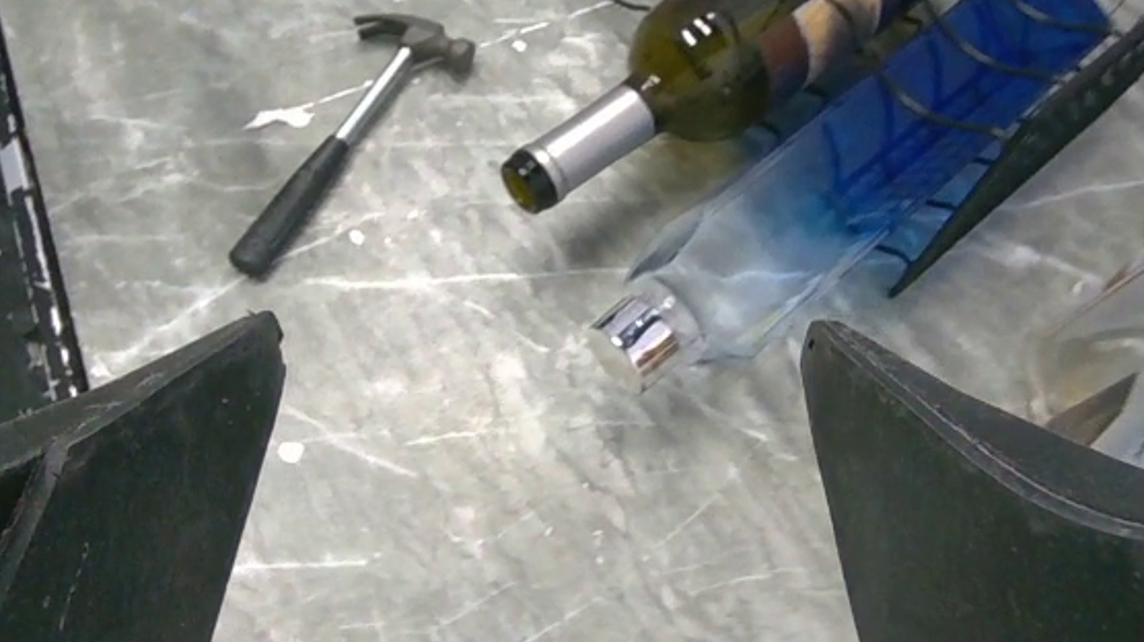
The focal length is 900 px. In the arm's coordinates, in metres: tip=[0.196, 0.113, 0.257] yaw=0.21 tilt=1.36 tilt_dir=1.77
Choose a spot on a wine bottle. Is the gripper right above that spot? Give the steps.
Wine bottle: at (776, 17)
Spot straight below the gripper: (529, 559)
Offset right in the image ≈ 0.108 m
Offset up in the image ≈ 0.229 m
Image right, in the arm's axes = (cos(yaw), sin(yaw)) = (cos(0.21), sin(0.21)) = (0.978, 0.208)
Image up, in the arm's axes = (-sin(yaw), cos(yaw)) = (-0.208, 0.978)
Move = offset right * image right + offset up * image up = 0.108 * (0.978, 0.208) + 0.229 * (-0.208, 0.978) = (0.058, 0.246) m
Goal = tip + move = (0.196, 0.113) + (0.058, 0.246) = (0.254, 0.359) m
Length of the move = sqrt(0.058^2 + 0.246^2) = 0.253 m
Lined up (within 0.02 m)? 0.253 >= 0.02, so no
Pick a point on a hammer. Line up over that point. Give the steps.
Hammer: at (424, 48)
Spot straight below the gripper: (529, 559)
Offset right in the image ≈ -0.063 m
Offset up in the image ≈ 0.257 m
Image right, in the arm's axes = (cos(yaw), sin(yaw)) = (cos(0.21), sin(0.21)) = (0.978, 0.208)
Image up, in the arm's axes = (-sin(yaw), cos(yaw)) = (-0.208, 0.978)
Move = offset right * image right + offset up * image up = -0.063 * (0.978, 0.208) + 0.257 * (-0.208, 0.978) = (-0.115, 0.238) m
Goal = tip + move = (0.196, 0.113) + (-0.115, 0.238) = (0.081, 0.351) m
Length of the move = sqrt((-0.115)^2 + 0.238^2) = 0.264 m
Lined up before the move (within 0.02 m)? 0.264 >= 0.02, so no
